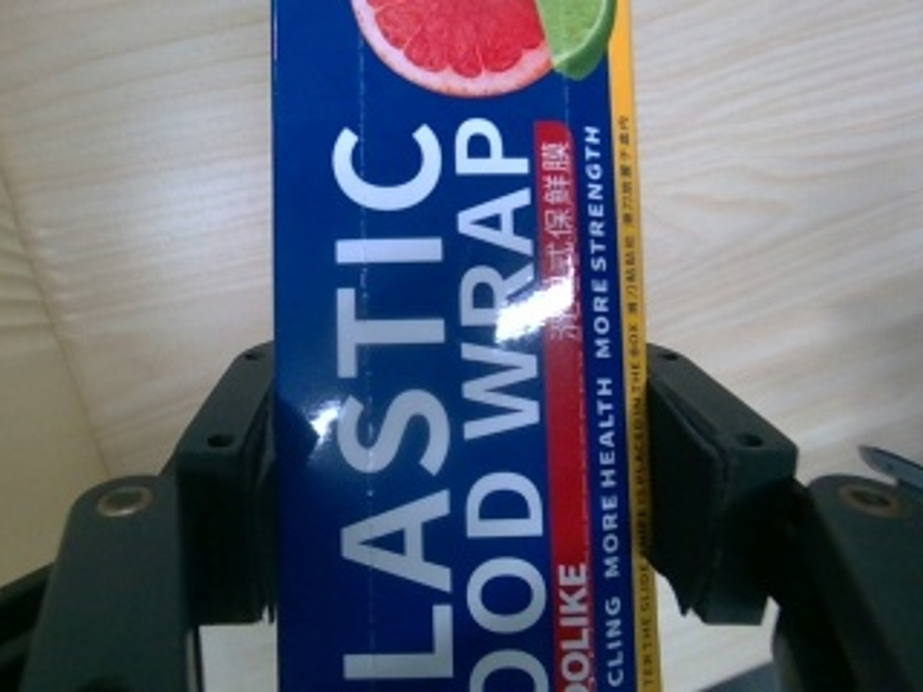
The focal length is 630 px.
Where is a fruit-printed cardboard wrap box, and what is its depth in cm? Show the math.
Location: (465, 580)
Edge pixels: (277, 348), (640, 342)
Size in pixels = √((640 - 277)² + (348 - 342)²) = 363 px
Physical size ≈ 5.0 cm
Distance = focal length · physical size / size in pixels = 630 · 5.0 / 363 = 8.7 cm
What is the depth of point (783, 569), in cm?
7.2
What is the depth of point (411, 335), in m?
0.084
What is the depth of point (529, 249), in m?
0.086
